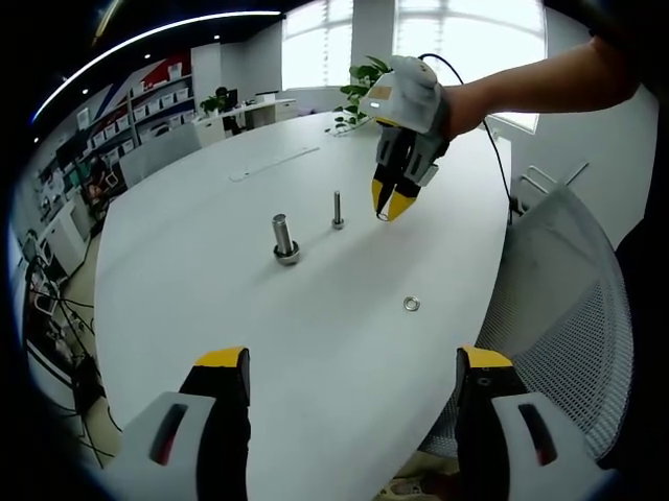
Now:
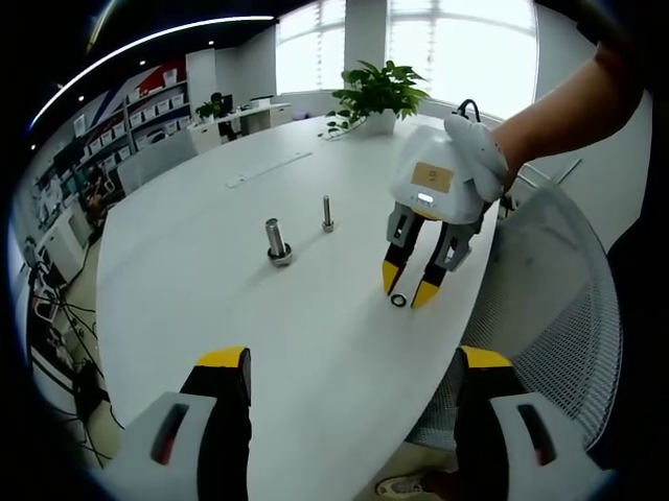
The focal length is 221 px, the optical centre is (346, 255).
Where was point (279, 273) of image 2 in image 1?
[286, 272]
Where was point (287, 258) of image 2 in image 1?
[295, 256]
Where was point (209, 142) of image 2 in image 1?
[213, 136]
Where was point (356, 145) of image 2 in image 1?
[364, 141]
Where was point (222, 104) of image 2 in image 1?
[227, 99]
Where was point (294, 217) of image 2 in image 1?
[302, 214]
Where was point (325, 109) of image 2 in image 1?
[332, 105]
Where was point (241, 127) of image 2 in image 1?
[246, 122]
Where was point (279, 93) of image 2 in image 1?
[285, 88]
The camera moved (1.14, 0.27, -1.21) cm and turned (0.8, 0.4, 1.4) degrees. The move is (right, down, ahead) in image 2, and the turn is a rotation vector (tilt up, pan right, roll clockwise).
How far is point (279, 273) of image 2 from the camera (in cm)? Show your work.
Same point in image 1: (286, 272)
Lens distortion: small
With the camera's turn undone = (286, 272) rotated by (-0.8, -0.4, -1.4) degrees = (285, 277)
Shift in x = 285 - 279 = 6 px, too small to triangulate
Estimated depth ≈ 28.8 cm
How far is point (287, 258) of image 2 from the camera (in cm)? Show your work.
Same point in image 1: (295, 256)
Lens distortion: small
With the camera's turn undone = (295, 256) rotated by (-0.8, -0.4, -1.4) degrees = (293, 260)
Shift in x = 293 - 287 = 6 px, too small to triangulate
Estimated depth ≈ 29.3 cm
